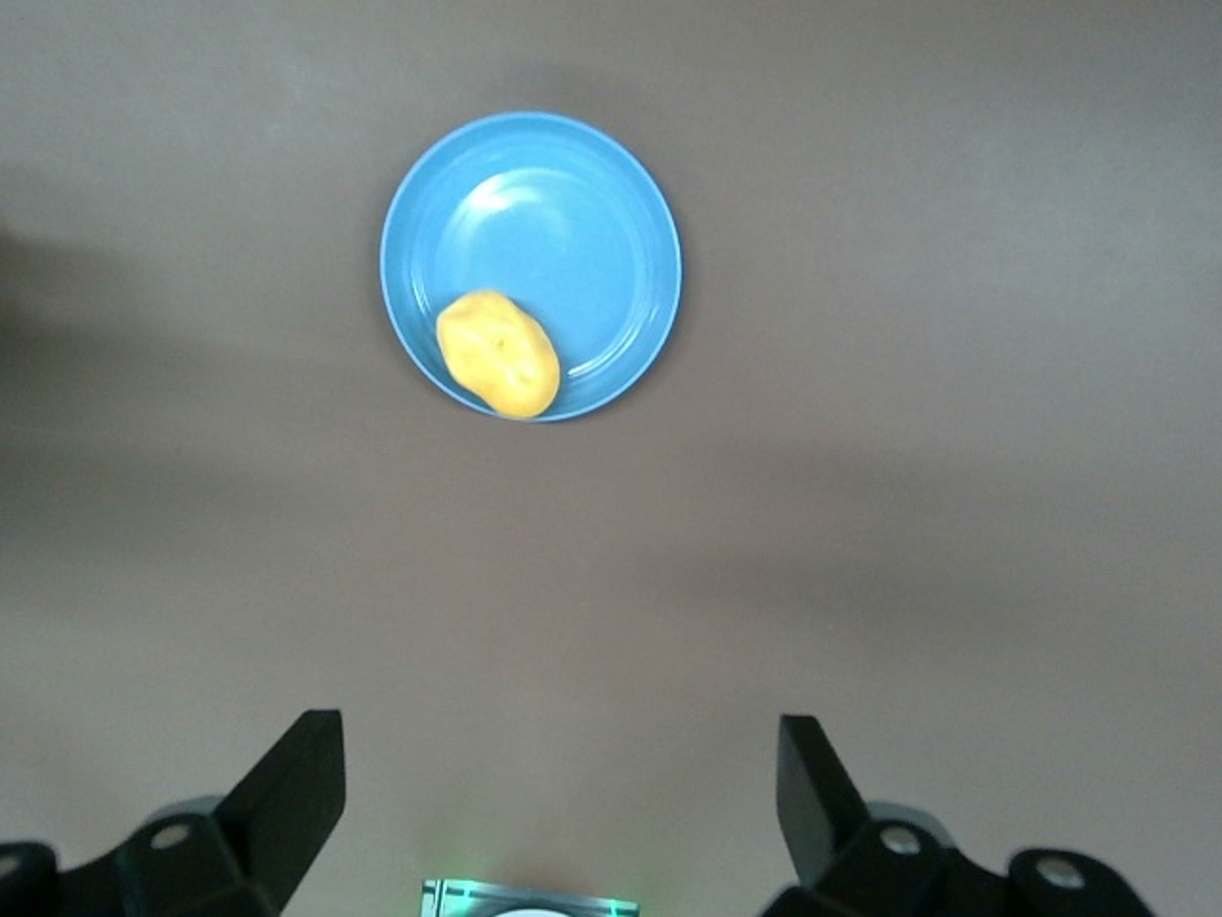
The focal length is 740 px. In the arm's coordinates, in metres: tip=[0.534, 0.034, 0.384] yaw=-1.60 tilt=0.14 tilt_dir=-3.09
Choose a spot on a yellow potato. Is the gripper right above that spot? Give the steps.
Yellow potato: at (499, 352)
Where the gripper would land: (588, 415)
Gap right in the picture ≈ -0.055 m
Gap up in the picture ≈ 0.048 m
Picture right, in the arm's axes = (cos(yaw), sin(yaw)) = (cos(-1.60), sin(-1.60)) = (-0.029, -1.000)
Picture up, in the arm's axes = (-sin(yaw), cos(yaw)) = (1.000, -0.029)
Move = gap right · picture right + gap up · picture up = -0.055 · (-0.029, -1.000) + 0.048 · (1.000, -0.029) = (0.050, 0.054) m
Goal = tip + move = (0.534, 0.034) + (0.050, 0.054) = (0.584, 0.088) m
Distance to move = √(0.050² + 0.054²) = 0.074 m
Lined up (within 0.02 m)? 0.074 ≥ 0.02, so no
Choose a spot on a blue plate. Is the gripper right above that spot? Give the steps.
Blue plate: at (527, 205)
Where the gripper would land: (588, 415)
Gap right in the picture ≈ -0.038 m
Gap up in the picture ≈ 0.141 m
Picture right, in the arm's axes = (cos(yaw), sin(yaw)) = (cos(-1.60), sin(-1.60)) = (-0.029, -1.000)
Picture up, in the arm's axes = (-sin(yaw), cos(yaw)) = (1.000, -0.029)
Move = gap right · picture right + gap up · picture up = -0.038 · (-0.029, -1.000) + 0.141 · (1.000, -0.029) = (0.142, 0.034) m
Goal = tip + move = (0.534, 0.034) + (0.142, 0.034) = (0.676, 0.068) m
Distance to move = √(0.142² + 0.034²) = 0.146 m
Lined up (within 0.02 m)? 0.146 ≥ 0.02, so no
